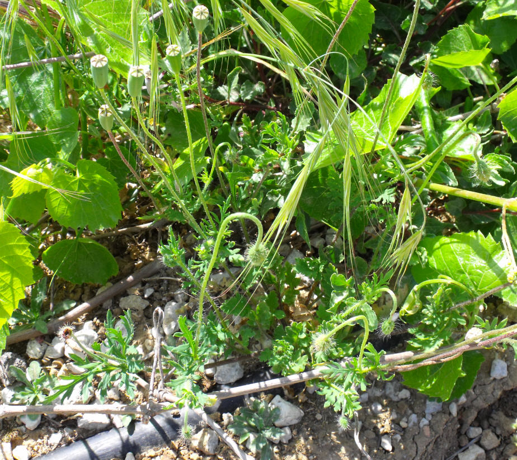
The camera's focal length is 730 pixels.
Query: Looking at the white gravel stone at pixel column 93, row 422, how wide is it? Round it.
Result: 1cm.
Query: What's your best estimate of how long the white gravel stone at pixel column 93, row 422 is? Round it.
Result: 2cm.
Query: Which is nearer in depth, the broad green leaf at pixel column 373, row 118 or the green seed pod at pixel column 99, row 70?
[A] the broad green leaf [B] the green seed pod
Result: [B] the green seed pod
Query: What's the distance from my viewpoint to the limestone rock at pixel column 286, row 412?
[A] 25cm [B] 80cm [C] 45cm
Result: [C] 45cm
